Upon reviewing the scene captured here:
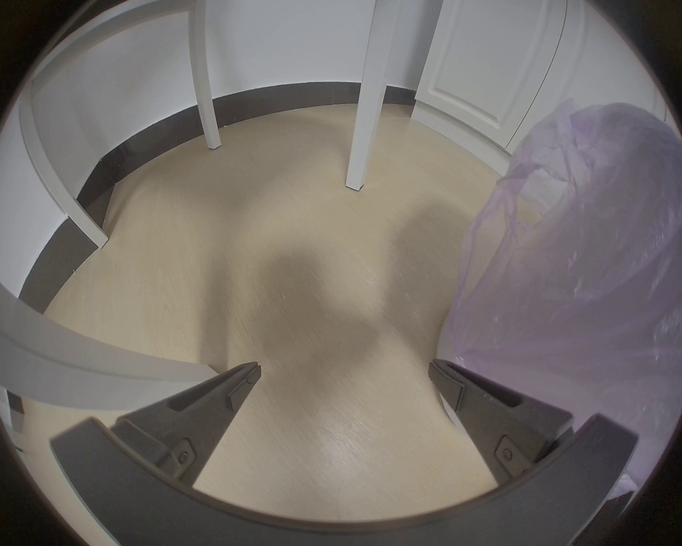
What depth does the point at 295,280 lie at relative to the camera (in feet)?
0.641

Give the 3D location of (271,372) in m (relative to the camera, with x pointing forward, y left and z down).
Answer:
(0.149, 0.062, 0.088)

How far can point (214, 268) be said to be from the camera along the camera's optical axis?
0.189 metres

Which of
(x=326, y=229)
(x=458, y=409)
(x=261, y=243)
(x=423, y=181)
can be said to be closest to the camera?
(x=458, y=409)

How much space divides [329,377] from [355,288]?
0.095 meters

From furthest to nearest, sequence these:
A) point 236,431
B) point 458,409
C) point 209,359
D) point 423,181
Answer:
point 423,181 > point 209,359 > point 236,431 > point 458,409

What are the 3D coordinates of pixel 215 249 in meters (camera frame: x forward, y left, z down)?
(0.201, 0.155, -0.032)

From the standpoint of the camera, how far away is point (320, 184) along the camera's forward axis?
282mm

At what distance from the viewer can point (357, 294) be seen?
0.196 m

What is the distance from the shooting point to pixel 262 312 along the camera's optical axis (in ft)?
0.570

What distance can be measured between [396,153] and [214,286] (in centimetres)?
45.6

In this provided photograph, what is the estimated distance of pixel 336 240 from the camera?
229 mm

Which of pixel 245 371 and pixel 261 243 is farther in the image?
pixel 261 243

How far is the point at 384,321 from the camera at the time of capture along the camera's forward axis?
185 mm

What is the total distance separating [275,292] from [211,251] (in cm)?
10.5

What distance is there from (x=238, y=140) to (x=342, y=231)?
1.274 ft

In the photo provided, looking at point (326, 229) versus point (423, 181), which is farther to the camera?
point (423, 181)

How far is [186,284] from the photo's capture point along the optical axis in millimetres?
175

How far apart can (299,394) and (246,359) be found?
0.059m

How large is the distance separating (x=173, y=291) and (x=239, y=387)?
180 millimetres

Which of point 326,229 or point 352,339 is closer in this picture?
point 352,339

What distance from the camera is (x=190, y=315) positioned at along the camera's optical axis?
0.160 m

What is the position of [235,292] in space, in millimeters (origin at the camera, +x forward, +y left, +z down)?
(180, 112, 19)
